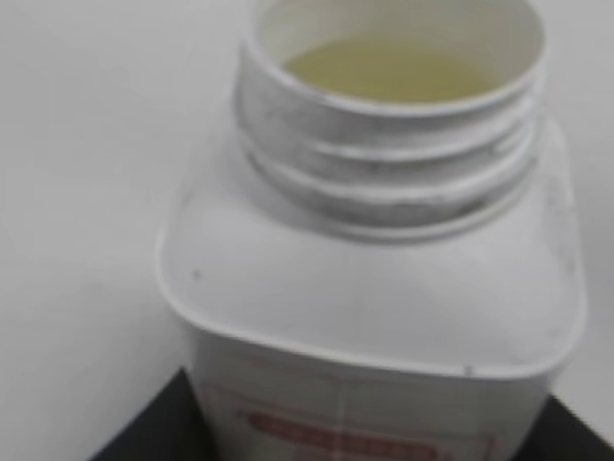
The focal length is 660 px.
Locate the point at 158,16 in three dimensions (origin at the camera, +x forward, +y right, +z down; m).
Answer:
(0.253, -0.056, -0.081)

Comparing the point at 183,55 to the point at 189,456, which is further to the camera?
the point at 183,55

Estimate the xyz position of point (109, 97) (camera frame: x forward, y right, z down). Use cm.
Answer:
(22.3, -6.5, -4.4)

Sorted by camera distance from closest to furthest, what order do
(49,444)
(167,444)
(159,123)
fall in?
(167,444), (49,444), (159,123)

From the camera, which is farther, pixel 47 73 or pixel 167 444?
pixel 47 73

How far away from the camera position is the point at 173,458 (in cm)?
8.9

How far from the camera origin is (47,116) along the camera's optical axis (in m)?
0.215

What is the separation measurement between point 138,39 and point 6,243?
0.096m

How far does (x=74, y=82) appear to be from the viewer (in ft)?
0.739

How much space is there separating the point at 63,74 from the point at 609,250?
0.615 feet

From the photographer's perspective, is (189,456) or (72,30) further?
(72,30)

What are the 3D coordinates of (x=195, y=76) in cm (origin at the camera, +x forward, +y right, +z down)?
(23.6, -3.9, -5.5)

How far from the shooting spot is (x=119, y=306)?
0.575 ft

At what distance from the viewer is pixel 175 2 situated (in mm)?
261

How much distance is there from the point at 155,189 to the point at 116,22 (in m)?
0.084

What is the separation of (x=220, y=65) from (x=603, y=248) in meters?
0.146

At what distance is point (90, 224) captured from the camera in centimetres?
19.0

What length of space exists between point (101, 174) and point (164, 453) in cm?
13.0

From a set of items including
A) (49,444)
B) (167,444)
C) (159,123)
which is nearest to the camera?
(167,444)

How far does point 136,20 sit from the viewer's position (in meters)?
0.251

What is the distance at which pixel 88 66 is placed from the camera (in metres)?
0.231

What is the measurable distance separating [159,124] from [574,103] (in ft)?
0.497

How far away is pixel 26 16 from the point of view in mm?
244
